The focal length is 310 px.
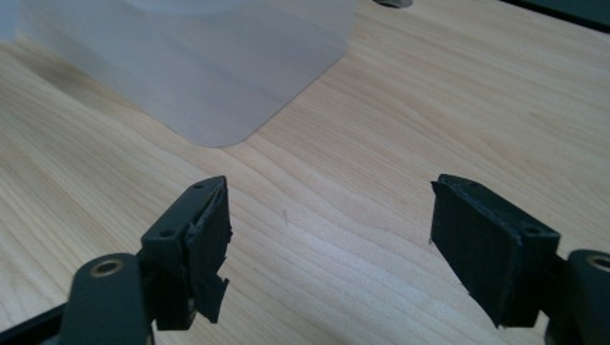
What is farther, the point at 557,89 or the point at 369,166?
the point at 557,89

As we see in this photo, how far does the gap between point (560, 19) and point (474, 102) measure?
0.214m

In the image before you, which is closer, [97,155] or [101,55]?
[97,155]

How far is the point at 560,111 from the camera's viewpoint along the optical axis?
247 mm

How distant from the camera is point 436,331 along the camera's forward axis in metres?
0.145

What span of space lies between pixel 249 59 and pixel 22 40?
0.624 ft

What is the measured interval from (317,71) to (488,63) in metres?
0.158

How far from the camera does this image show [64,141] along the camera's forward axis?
0.196 meters

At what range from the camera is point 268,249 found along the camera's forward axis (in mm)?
162

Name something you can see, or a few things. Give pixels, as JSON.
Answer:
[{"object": "clear plastic storage box", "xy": [194, 65]}]

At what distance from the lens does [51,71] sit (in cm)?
23.7

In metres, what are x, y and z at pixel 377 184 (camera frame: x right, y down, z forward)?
(0.045, 0.007, 0.192)

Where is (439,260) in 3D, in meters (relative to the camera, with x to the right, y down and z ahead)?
(0.072, 0.047, 0.165)

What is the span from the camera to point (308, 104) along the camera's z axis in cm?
23.2

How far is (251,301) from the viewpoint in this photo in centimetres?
14.6

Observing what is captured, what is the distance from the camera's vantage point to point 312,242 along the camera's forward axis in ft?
0.546

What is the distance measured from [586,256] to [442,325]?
0.100 metres

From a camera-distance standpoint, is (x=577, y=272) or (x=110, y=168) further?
(x=110, y=168)
